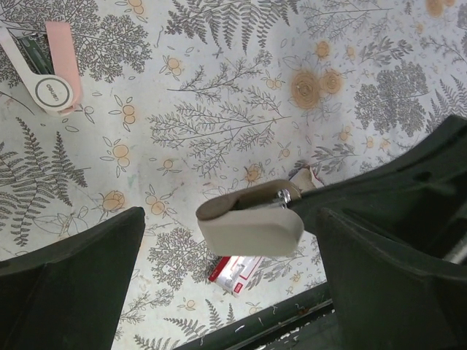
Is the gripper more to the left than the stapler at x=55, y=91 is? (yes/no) no
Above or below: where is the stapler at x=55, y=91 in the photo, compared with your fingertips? above
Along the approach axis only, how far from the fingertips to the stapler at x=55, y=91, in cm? 9.7 centimeters
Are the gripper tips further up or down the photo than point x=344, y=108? down
